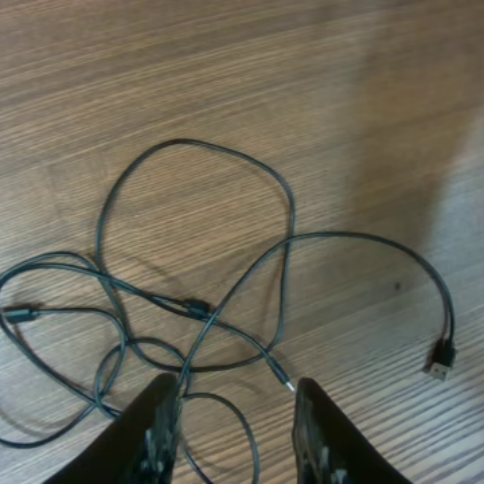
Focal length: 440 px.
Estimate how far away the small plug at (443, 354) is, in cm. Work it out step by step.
Real size ≈ 3.3 cm
Edges: (437, 378), (448, 340)
Apparent size = √((448 - 437)² + (378 - 340)²) = 40 px
Depth = focal length × real size / apparent size = 440 × 3.3 / 40 = 36.3 cm
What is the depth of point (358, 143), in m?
0.360
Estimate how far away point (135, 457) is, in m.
0.061
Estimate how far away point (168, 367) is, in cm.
31.9
